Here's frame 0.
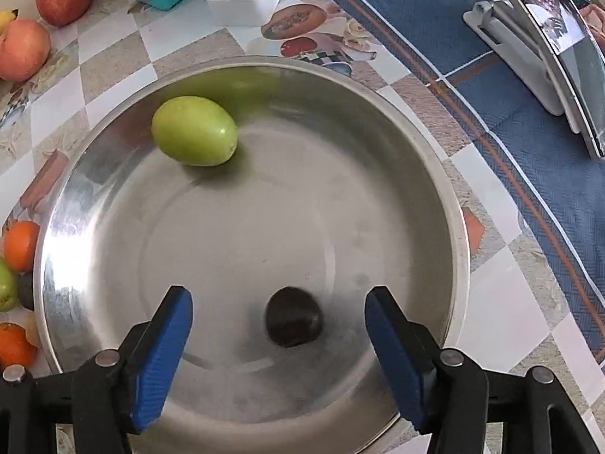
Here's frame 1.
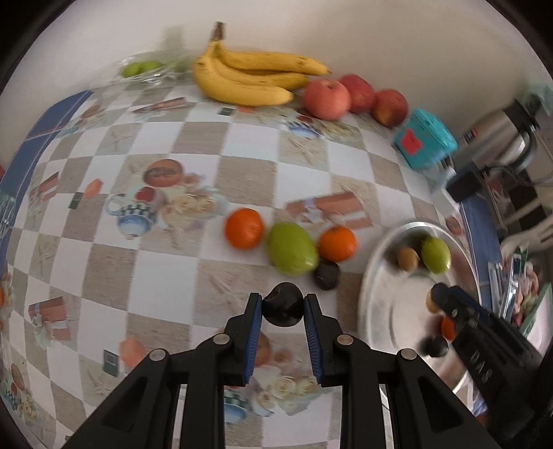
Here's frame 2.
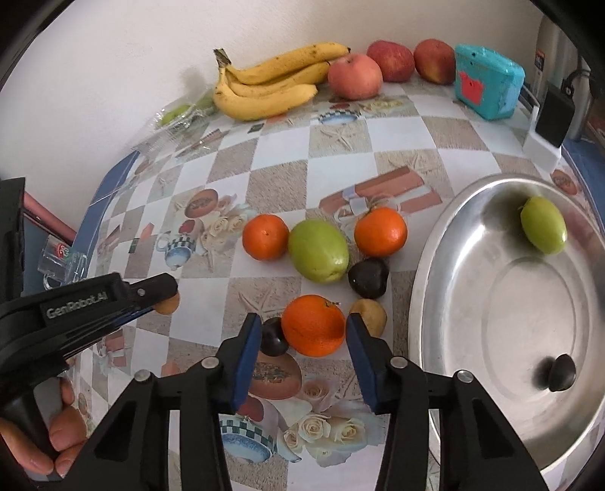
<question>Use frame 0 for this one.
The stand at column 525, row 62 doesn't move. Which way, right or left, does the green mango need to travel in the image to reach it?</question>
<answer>Right.</answer>
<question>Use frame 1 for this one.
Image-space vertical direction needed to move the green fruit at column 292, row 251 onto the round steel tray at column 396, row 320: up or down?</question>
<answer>Down.</answer>
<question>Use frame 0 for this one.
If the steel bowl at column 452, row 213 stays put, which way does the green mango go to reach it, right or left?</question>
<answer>Right.</answer>
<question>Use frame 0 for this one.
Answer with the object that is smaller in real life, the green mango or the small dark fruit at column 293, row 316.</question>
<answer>The small dark fruit.</answer>
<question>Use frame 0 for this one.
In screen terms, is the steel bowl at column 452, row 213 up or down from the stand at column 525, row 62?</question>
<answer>Down.</answer>
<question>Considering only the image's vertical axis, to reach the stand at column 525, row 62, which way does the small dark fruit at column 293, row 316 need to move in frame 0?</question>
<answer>Up.</answer>
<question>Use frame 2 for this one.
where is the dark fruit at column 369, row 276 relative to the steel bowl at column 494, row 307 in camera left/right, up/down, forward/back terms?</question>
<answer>94 millimetres to the left; 23 millimetres up; 22 millimetres forward.</answer>
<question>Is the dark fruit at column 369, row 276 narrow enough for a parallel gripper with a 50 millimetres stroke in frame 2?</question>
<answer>Yes.</answer>
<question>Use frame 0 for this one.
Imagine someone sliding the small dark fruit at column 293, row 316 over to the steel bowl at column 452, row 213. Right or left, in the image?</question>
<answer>Right.</answer>
